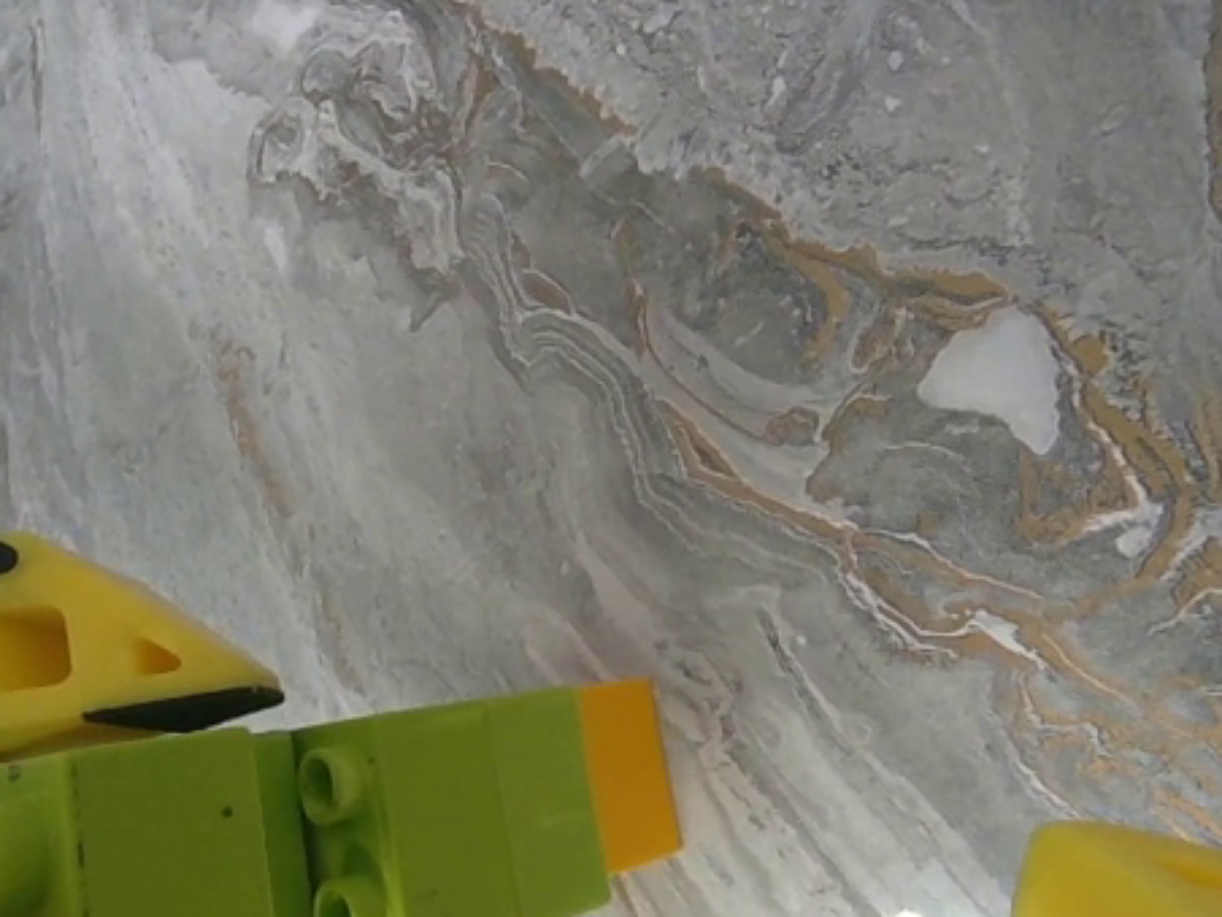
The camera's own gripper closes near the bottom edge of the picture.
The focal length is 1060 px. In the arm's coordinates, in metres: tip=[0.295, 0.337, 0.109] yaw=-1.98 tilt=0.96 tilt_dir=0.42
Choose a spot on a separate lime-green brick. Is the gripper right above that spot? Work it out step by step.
Separate lime-green brick: at (539, 764)
Spot straight below the gripper: (945, 775)
Error right in the picture ≈ -0.037 m
Error up in the picture ≈ 0.004 m
Picture right, in the arm's axes = (cos(yaw), sin(yaw)) = (cos(-1.98), sin(-1.98)) = (-0.398, -0.917)
Picture up, in the arm's axes = (-sin(yaw), cos(yaw)) = (0.917, -0.398)
Move = error right * picture right + error up * picture up = -0.037 * (-0.398, -0.917) + 0.004 * (0.917, -0.398) = (0.018, 0.032) m
New position = tip + move = (0.295, 0.337) + (0.018, 0.032) = (0.313, 0.369) m
Length of the move = sqrt(0.018^2 + 0.032^2) = 0.037 m
Lined up (within 0.02 m)? 0.037 >= 0.02, so no
